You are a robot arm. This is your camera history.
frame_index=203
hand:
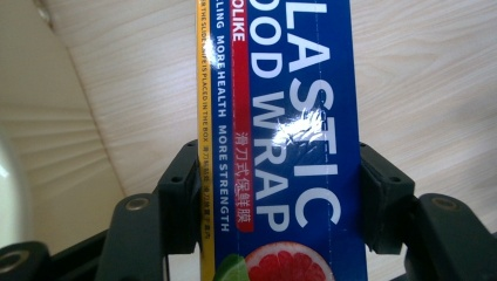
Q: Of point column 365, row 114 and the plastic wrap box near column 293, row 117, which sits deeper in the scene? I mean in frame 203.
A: point column 365, row 114
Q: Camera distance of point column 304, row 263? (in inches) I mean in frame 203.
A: 3.2
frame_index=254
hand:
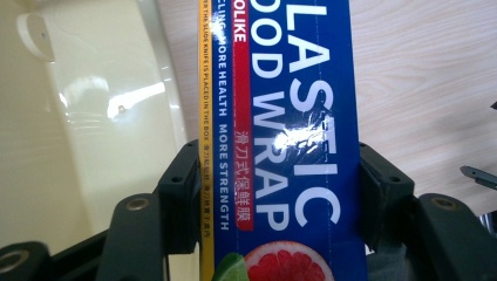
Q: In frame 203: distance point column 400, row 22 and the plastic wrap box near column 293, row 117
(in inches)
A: 10.5
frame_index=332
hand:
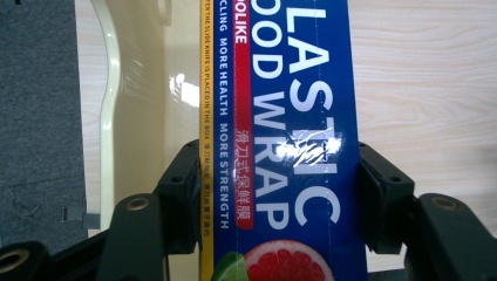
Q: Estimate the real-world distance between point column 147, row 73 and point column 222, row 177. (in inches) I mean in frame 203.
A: 7.6
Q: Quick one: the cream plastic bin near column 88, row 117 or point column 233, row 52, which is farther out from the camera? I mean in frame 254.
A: cream plastic bin near column 88, row 117
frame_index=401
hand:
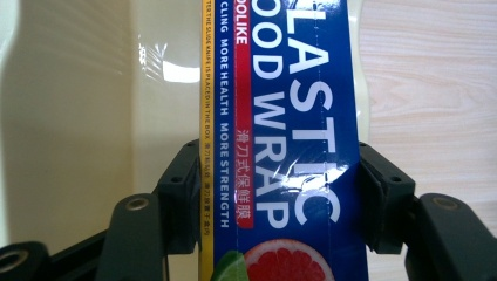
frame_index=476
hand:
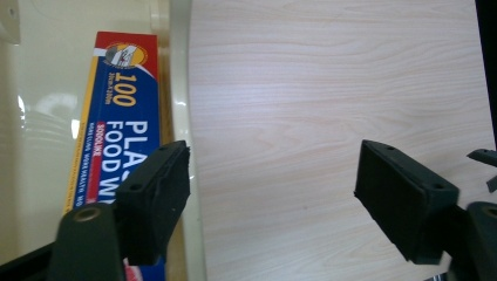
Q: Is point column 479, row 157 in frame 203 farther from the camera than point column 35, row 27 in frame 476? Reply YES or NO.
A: YES
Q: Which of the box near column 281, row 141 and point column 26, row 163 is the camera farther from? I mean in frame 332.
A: point column 26, row 163
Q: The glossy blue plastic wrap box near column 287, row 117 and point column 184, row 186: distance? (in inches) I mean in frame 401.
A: 1.6
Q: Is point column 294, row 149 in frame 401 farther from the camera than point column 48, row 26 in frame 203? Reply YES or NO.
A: NO
